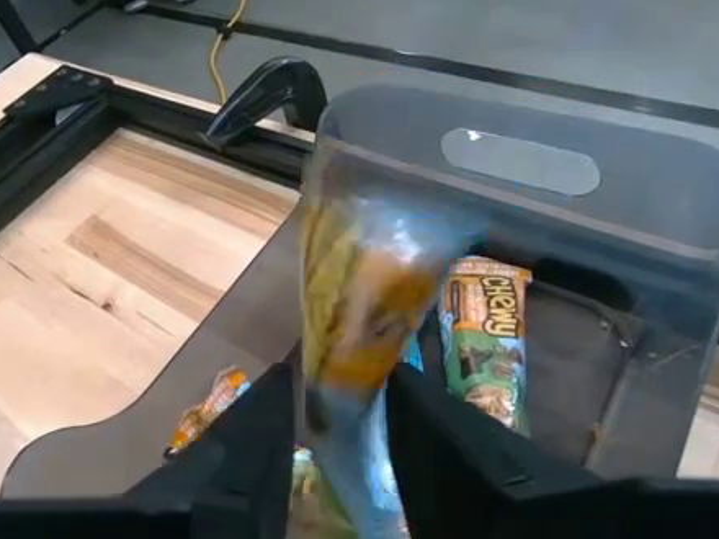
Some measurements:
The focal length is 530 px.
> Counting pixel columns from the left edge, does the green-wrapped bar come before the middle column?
no
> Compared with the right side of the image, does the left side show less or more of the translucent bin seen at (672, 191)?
less
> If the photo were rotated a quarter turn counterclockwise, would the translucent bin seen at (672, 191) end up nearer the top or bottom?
top
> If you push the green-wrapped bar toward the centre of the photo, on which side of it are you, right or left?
right
